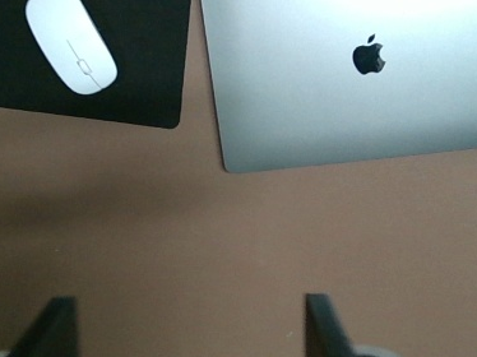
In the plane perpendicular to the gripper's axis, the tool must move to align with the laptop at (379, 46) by 6.3 inches right and 4.4 inches up.
